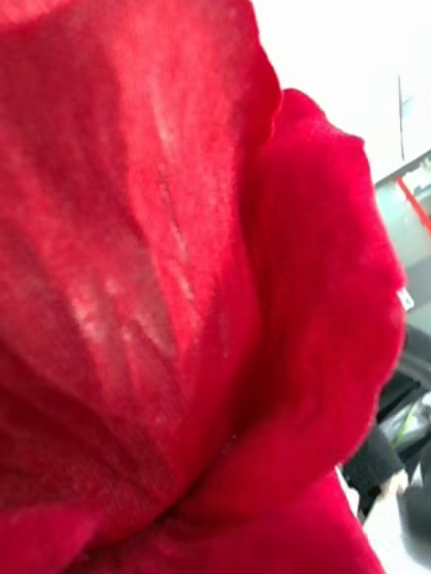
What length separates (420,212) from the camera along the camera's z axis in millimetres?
5523

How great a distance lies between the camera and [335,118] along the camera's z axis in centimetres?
400.5

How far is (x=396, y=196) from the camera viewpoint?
5.499m

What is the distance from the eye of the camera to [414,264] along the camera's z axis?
18.127ft

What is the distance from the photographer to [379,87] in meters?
3.924

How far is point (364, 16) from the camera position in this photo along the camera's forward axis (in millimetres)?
3126

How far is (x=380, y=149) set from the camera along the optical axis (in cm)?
495.1

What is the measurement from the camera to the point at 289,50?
3040mm

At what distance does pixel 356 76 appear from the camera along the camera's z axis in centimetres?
365.5
